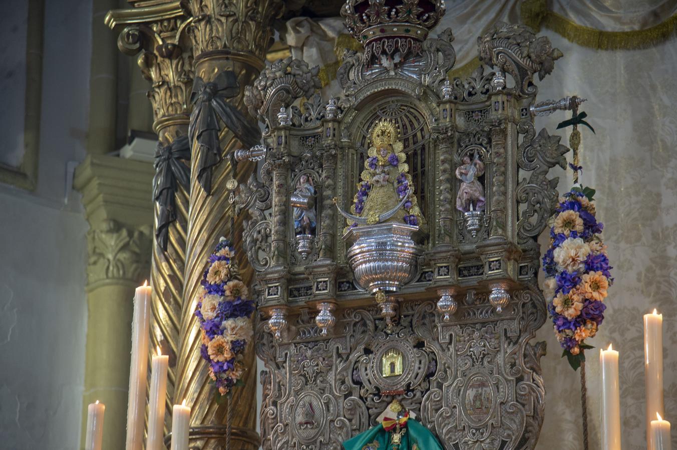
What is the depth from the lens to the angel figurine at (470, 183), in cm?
562.1
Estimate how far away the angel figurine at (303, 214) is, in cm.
597.3
